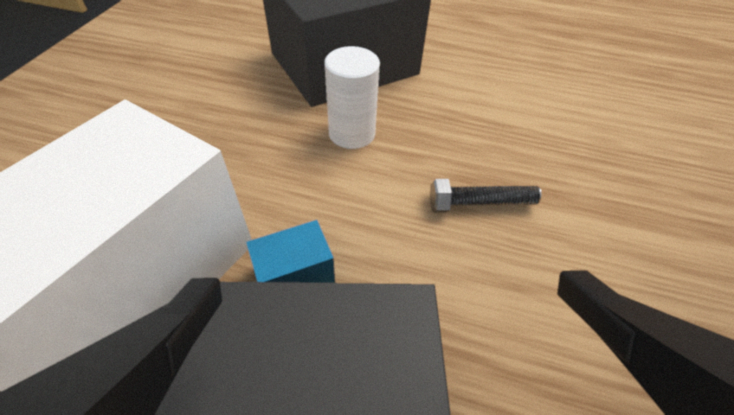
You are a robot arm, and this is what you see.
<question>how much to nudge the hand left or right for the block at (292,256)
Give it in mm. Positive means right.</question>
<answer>-42</answer>
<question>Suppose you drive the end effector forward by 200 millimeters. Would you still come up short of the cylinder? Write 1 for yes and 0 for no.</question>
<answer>0</answer>
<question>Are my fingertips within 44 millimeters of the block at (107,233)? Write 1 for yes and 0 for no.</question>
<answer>0</answer>
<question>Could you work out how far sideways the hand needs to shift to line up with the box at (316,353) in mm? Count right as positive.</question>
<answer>-28</answer>
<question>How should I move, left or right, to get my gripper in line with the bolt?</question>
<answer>right</answer>
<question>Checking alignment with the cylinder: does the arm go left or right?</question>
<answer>left</answer>
